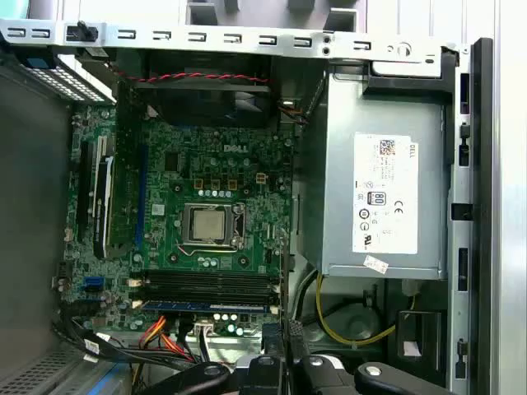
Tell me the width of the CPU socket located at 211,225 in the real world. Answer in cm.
4 centimeters
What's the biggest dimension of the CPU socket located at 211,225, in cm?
6 centimeters
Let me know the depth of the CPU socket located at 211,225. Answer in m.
0.35 meters
